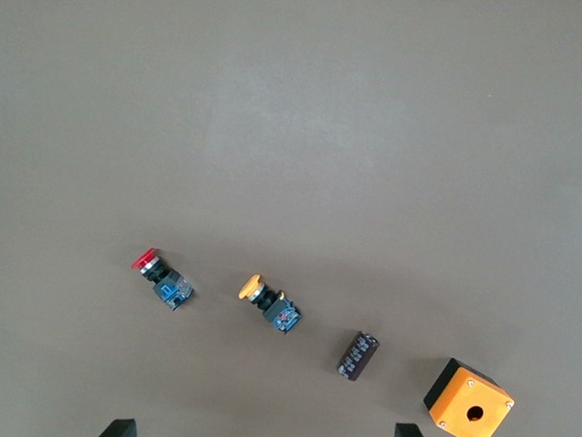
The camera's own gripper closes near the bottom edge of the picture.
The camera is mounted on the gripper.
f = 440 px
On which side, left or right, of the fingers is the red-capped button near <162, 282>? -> Left for the red-capped button near <162, 282>.
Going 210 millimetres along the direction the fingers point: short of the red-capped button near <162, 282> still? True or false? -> True.
